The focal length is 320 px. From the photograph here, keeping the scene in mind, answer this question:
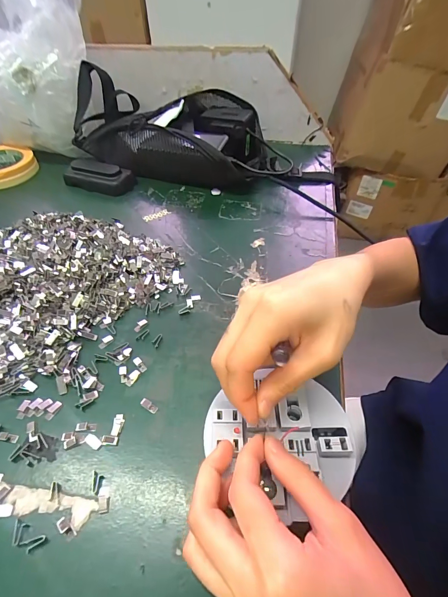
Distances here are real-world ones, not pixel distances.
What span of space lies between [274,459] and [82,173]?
464mm

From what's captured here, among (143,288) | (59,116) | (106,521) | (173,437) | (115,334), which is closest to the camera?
(106,521)

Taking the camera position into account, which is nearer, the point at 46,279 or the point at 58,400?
the point at 58,400

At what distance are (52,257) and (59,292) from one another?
0.182ft

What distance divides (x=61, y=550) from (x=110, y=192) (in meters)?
0.415

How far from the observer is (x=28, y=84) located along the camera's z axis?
45.0 cm

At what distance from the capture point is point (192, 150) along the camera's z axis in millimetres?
430

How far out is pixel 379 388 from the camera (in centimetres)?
63.2

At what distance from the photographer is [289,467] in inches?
7.14

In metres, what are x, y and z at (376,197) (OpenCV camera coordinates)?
(0.657, -0.434, 1.362)

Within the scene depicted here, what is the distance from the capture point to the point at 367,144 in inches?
47.93

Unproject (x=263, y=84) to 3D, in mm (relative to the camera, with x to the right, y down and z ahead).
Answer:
(64, -347, 512)

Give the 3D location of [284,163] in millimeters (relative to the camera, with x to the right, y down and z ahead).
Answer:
(92, -205, 481)

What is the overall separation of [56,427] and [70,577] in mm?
95

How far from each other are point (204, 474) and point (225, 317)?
0.154 metres

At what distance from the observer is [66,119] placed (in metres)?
0.500

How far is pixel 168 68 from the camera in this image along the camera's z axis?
1.702ft

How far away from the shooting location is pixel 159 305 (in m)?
0.317

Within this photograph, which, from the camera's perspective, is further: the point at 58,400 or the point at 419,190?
the point at 419,190

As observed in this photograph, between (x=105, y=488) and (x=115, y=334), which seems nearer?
(x=105, y=488)

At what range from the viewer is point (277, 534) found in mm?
145

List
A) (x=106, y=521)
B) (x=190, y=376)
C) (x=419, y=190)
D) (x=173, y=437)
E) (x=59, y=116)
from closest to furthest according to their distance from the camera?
(x=106, y=521) < (x=173, y=437) < (x=190, y=376) < (x=59, y=116) < (x=419, y=190)
